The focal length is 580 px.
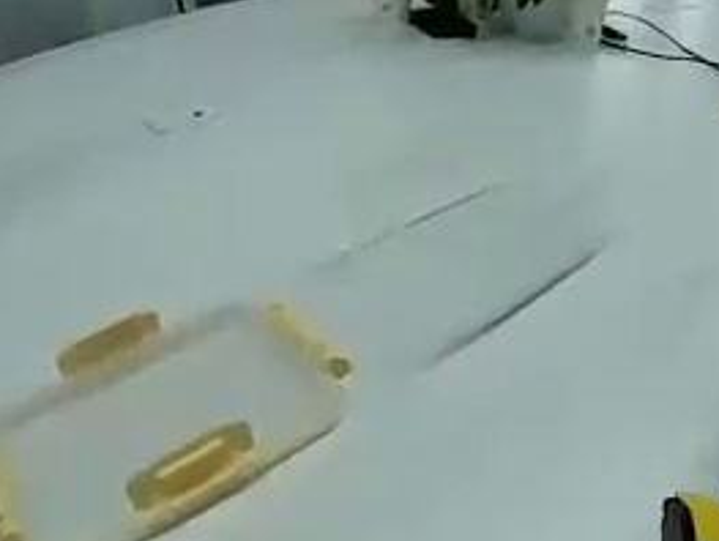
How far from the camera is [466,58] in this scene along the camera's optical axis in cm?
74.4

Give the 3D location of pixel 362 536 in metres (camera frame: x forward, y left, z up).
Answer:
(0.224, -0.002, -0.111)

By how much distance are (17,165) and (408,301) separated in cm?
43.9

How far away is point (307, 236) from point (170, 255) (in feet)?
0.316

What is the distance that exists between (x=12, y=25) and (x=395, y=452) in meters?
1.109

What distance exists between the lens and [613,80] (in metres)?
0.682

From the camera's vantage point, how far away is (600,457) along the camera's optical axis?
0.816 ft

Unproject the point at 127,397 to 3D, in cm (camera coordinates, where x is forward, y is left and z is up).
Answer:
(28.3, 12.1, -6.8)

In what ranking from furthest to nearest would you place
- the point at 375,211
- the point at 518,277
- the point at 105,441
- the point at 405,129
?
the point at 405,129
the point at 375,211
the point at 518,277
the point at 105,441

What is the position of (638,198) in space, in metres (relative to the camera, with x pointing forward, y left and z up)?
(0.437, -0.231, 0.057)

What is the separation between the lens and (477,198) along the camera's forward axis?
1.442ft

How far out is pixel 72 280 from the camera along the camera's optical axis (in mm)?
364

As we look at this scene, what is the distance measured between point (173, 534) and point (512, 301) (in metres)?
0.228

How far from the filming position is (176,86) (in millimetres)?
685

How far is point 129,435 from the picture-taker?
263mm

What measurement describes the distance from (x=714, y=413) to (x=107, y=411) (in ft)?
1.048

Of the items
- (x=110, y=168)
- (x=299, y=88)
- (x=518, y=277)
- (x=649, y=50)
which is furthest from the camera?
(x=649, y=50)

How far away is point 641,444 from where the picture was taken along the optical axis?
0.828 ft

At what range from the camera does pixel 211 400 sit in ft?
0.931

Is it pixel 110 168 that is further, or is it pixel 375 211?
pixel 110 168

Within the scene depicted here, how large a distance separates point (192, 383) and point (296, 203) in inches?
7.32

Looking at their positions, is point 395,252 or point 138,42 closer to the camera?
point 395,252

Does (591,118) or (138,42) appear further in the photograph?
(138,42)
